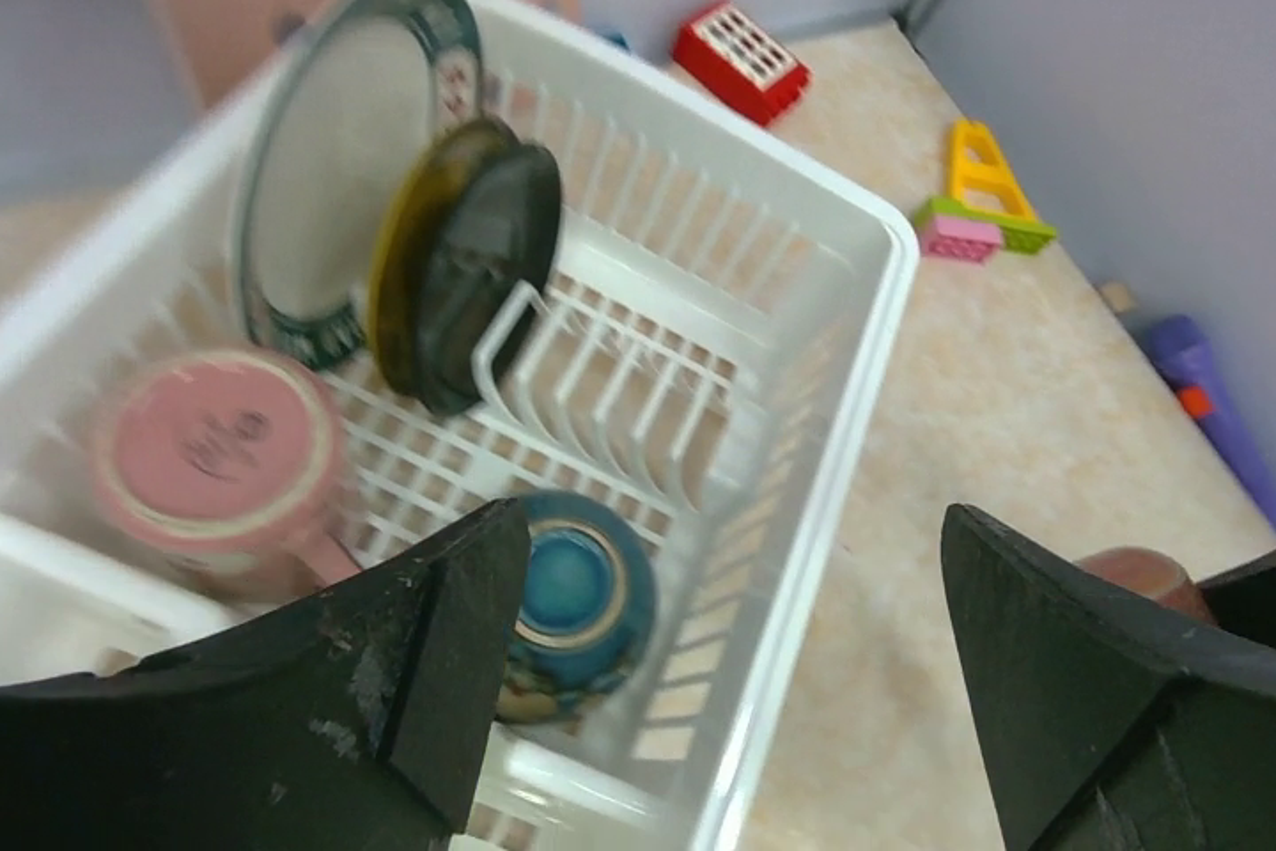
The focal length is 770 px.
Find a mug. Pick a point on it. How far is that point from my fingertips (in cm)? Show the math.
Where the fingertips would meet: pixel (728, 525), depth ≈ 14.9 cm
Mug: pixel (217, 442), depth ≈ 28.7 cm
Ahead = object depth - fingertip depth = 28.7 - 14.9 = 13.8 cm
Right of the fingertips ≈ -19.4 cm
Down from the fingertips ≈ -1.3 cm
Distance = √(ahead² + right² + down²) = √(13.8² + (-19.4)² + (-1.3)²) = 23.8 cm
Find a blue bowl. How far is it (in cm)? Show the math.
Pixel: (582, 630)
Edge pixels: (570, 718), (593, 501)
Apparent size = √((593 - 570)² + (718 - 501)²) = 218 px
True size ≈ 10.6 cm
Depth = focal length · true size / apparent size = 770 · 10.6 / 218 = 37.4 cm
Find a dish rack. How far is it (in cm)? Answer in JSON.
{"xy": [686, 394], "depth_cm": 49.7}
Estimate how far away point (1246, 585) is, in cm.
32.0
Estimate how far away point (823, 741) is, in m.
0.45
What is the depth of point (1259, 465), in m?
0.70
